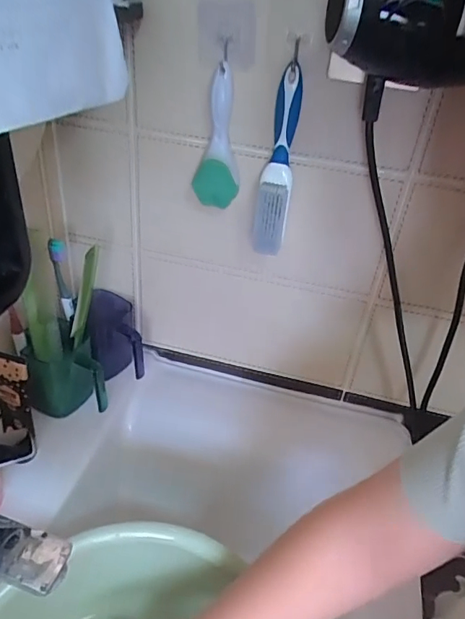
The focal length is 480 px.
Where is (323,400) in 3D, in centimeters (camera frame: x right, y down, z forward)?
(12.9, 12.8, 67.0)

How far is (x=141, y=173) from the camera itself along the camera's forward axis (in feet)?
1.83

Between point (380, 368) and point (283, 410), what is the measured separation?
0.480 ft

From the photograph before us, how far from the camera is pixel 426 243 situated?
0.52 meters

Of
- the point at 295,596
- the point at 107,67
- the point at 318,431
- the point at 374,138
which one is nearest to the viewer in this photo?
the point at 107,67

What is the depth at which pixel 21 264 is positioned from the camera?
13.86 inches

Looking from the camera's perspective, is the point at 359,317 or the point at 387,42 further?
the point at 359,317

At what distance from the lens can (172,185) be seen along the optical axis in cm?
56.2

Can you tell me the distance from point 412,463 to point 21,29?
0.32 m

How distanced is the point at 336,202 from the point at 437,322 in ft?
0.63

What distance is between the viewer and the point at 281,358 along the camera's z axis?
653 mm

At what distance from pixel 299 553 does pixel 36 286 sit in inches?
16.08

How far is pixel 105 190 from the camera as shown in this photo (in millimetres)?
580

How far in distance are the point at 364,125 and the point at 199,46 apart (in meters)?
0.23

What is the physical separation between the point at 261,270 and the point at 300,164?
5.41 inches

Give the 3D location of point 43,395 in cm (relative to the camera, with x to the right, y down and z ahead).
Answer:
(-22.9, 10.5, 57.8)

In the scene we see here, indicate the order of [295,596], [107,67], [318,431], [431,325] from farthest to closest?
1. [318,431]
2. [431,325]
3. [295,596]
4. [107,67]

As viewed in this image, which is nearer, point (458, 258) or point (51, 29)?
point (51, 29)

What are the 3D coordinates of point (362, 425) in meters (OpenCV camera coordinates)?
(0.179, 0.159, 0.655)

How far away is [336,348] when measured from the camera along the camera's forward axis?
2.046 ft

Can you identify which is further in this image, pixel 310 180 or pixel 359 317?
pixel 359 317

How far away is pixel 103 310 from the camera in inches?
25.60

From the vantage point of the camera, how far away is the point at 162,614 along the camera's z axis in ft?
1.66
